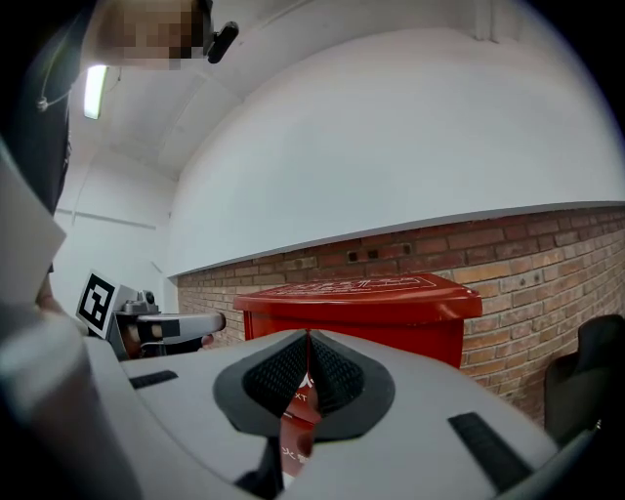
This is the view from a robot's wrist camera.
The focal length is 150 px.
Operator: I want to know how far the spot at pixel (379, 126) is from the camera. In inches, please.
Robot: 16.2 inches from the camera.
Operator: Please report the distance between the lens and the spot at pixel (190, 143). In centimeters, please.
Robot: That's 137.5 centimeters.
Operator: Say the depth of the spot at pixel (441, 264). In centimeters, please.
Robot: About 39.5 centimeters.
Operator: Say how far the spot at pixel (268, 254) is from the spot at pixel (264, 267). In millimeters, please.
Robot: Just about 162 millimeters.
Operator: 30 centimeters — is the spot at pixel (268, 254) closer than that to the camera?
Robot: No
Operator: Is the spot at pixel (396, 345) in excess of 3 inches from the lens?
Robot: Yes
